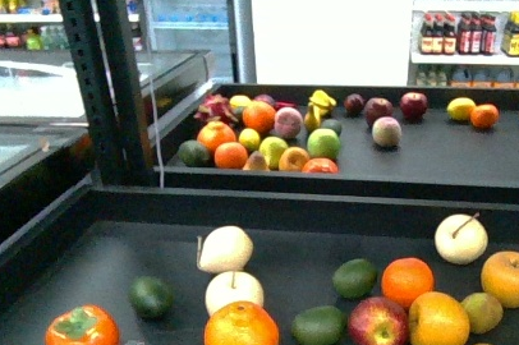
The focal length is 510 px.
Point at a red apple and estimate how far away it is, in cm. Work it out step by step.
Position in the image: (379, 321)
Opposite edges: (348, 326), (407, 326)
Span in the image = 407 - 348 = 59 px
Real span ≈ 7.8 cm
Depth = focal length * real span / span in the image = 510 * 7.8 / 59 = 67.4 cm
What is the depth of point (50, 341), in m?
0.65
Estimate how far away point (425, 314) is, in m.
0.68
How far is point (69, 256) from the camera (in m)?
0.93
